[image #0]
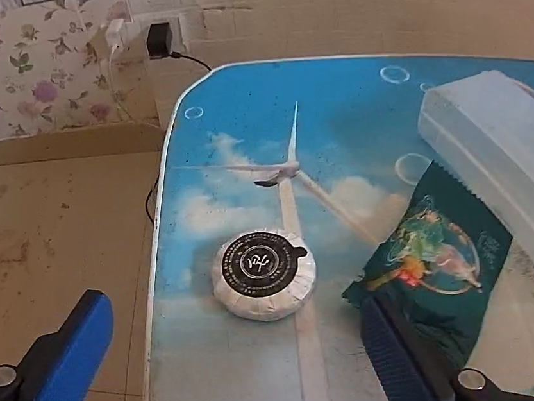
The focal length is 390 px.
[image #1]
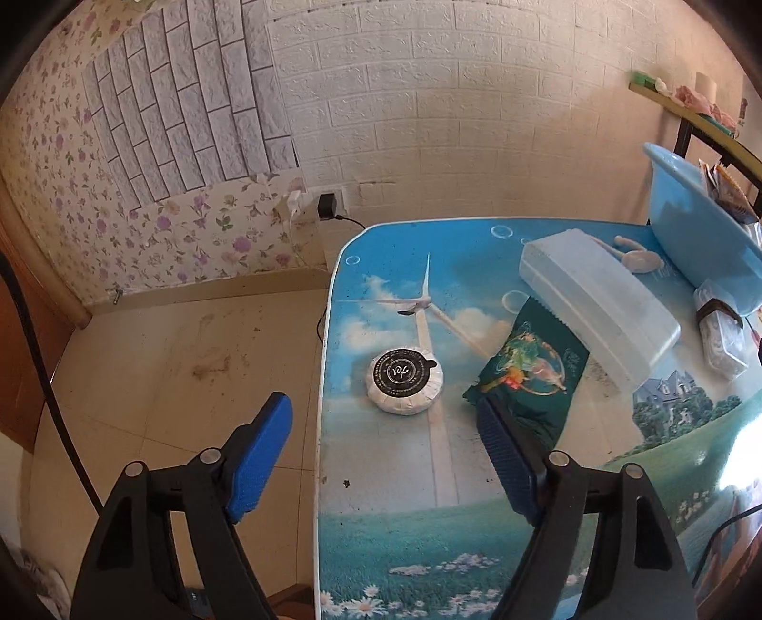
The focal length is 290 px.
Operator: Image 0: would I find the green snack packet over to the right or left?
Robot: Right
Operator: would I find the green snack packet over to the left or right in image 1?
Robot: Right
